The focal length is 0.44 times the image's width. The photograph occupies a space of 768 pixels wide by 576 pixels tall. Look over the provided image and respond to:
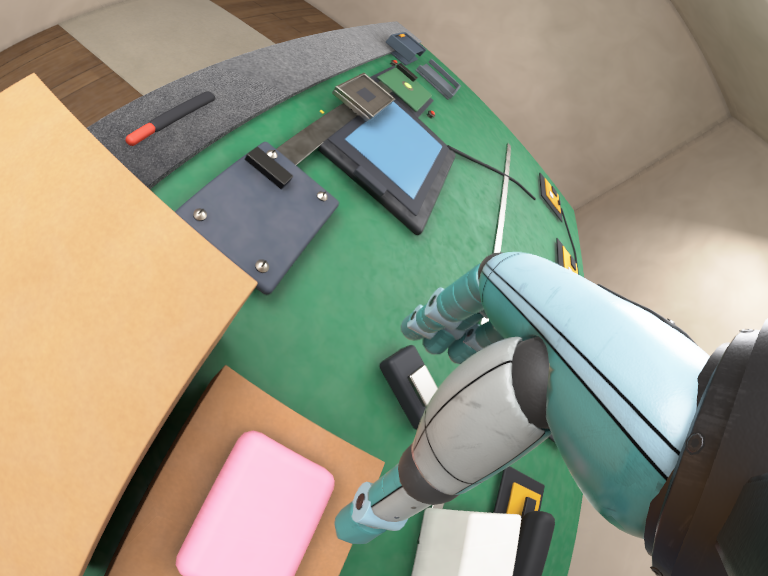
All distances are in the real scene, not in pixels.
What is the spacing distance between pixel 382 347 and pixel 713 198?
10.039 feet

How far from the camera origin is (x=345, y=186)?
78.3 cm

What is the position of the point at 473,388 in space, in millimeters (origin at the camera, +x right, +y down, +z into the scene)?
(24, 27, 86)

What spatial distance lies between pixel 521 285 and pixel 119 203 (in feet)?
1.170

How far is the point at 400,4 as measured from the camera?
8.112 feet

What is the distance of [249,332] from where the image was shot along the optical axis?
51.7 centimetres

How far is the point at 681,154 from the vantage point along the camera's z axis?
7.503ft

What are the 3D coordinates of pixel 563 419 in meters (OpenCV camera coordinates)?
(0.040, 0.029, 0.064)

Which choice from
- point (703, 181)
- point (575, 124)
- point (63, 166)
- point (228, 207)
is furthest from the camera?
point (575, 124)

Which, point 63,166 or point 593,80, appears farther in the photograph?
point 593,80

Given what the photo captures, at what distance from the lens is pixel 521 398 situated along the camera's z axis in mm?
78

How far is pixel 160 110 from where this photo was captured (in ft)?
1.723

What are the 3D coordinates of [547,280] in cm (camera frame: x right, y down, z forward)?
(5.0, -0.2, 9.5)

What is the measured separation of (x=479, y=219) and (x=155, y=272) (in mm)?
1041

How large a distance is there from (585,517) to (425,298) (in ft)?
5.832

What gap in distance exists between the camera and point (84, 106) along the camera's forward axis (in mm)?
1005

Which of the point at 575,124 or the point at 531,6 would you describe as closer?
the point at 531,6

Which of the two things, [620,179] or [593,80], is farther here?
[620,179]

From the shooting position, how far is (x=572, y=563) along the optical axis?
121.7 centimetres

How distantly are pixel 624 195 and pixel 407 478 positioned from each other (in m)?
3.825

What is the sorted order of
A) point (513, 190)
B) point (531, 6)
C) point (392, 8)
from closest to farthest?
point (513, 190)
point (531, 6)
point (392, 8)

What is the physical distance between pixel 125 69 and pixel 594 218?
4137mm

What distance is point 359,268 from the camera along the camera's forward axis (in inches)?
28.01
